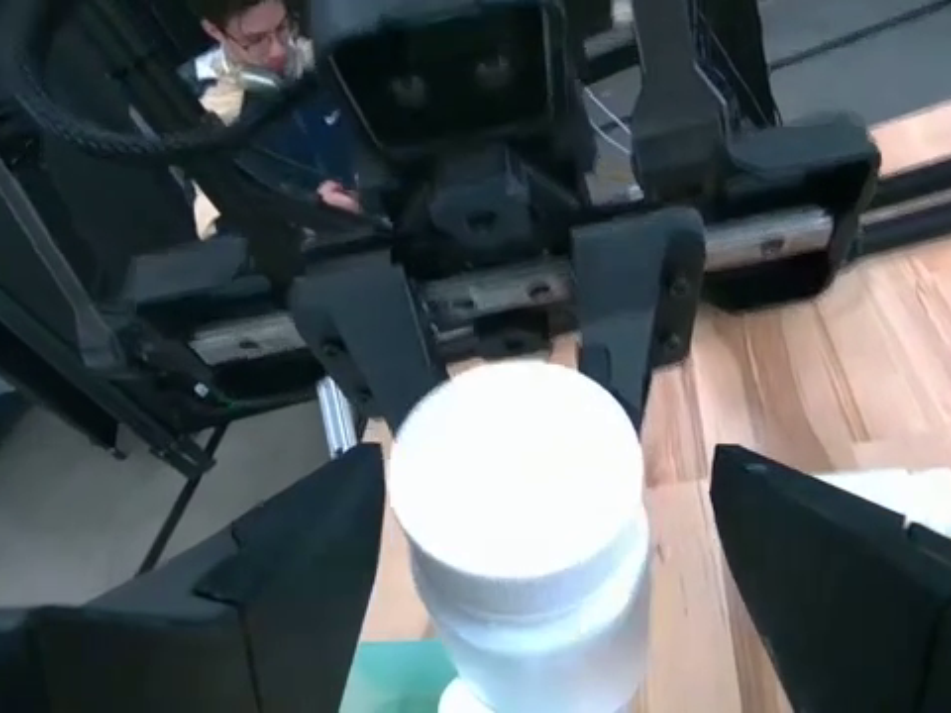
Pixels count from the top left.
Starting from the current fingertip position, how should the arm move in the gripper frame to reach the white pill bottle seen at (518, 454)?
Left 7 millimetres; up 11 millimetres; back 15 millimetres
